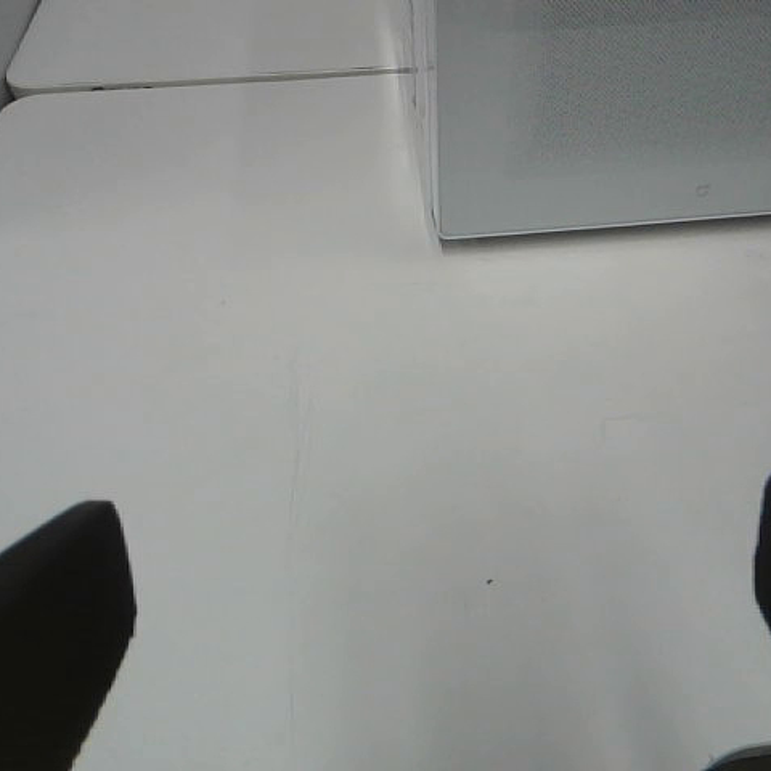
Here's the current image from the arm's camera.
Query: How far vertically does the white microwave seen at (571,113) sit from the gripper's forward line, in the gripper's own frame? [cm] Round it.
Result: 4cm up in the wrist view.
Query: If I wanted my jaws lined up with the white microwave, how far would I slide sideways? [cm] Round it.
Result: It's 8cm right.
